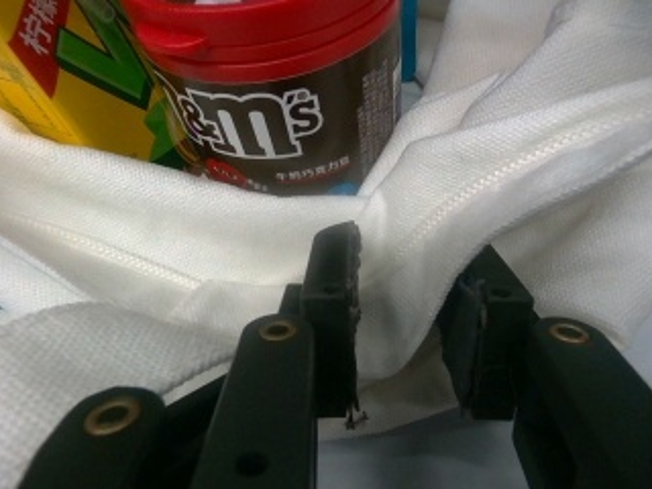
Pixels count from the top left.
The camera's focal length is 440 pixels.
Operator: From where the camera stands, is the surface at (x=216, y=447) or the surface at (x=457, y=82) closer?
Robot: The surface at (x=216, y=447)
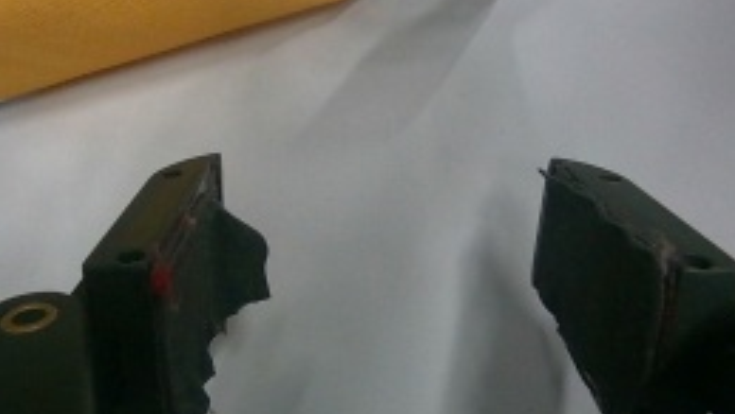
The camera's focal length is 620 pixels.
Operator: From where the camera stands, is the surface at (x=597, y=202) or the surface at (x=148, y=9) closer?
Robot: The surface at (x=597, y=202)
